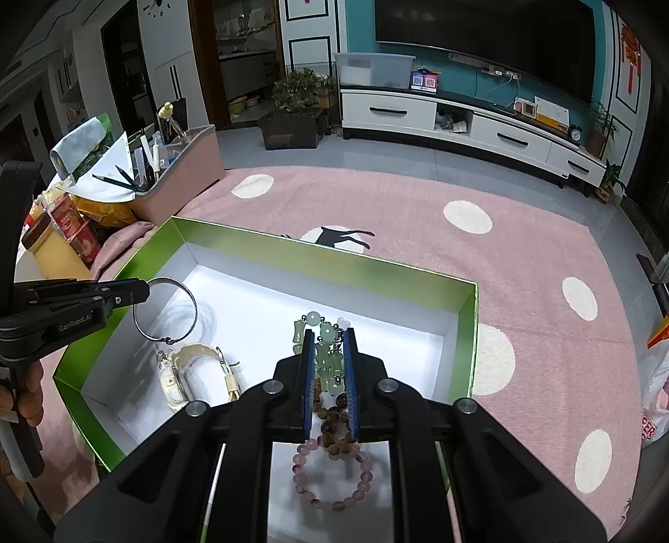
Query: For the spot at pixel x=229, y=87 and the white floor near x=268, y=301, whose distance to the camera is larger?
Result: spot at pixel x=229, y=87
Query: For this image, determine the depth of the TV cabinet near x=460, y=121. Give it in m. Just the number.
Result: 1.326
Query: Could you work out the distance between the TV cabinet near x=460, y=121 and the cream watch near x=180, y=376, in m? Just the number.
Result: 1.850
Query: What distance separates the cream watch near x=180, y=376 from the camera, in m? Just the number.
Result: 0.158
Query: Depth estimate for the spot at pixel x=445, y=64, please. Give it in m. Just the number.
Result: 1.199
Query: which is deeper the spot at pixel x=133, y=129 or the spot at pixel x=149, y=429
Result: spot at pixel x=133, y=129
